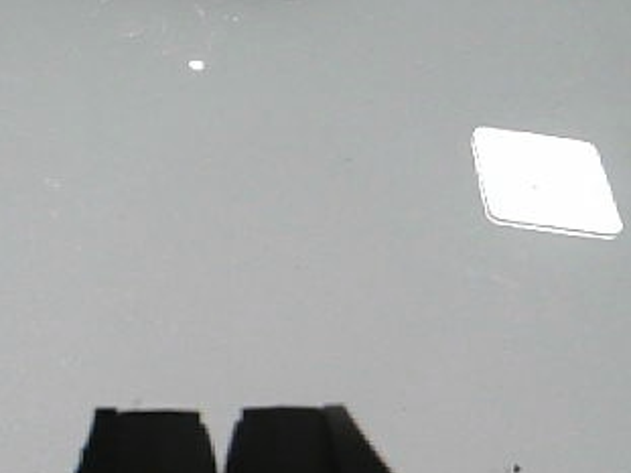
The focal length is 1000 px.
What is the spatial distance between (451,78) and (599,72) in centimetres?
9.6

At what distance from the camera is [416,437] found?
1.323ft

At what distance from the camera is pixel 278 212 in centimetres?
47.4

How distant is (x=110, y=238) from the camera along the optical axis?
43.9 cm

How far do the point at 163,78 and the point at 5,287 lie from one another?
16.5cm

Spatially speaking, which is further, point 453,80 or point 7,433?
point 453,80

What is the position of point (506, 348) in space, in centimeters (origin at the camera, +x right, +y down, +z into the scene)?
(8.2, 4.8, 44.7)

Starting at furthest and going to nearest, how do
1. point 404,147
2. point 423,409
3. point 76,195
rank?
point 404,147 > point 76,195 > point 423,409

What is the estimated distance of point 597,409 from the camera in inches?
17.13

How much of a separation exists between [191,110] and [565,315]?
0.678 ft

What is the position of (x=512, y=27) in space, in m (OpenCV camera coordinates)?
(0.120, -0.129, 0.631)

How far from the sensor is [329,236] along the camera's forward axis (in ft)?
1.543

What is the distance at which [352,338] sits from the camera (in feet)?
1.414

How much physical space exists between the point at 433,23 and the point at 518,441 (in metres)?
0.293

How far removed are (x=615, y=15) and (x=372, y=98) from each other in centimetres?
20.8

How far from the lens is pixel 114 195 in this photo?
45.7cm

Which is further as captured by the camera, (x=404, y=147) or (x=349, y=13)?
(x=349, y=13)

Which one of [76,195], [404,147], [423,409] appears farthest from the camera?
[404,147]

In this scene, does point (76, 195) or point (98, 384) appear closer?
point (98, 384)

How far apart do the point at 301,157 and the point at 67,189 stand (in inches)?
4.73

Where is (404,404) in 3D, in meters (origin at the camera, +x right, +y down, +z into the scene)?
(0.036, 0.068, 0.413)

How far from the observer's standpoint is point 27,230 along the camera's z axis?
43.1 centimetres

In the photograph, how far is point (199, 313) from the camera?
0.421 m
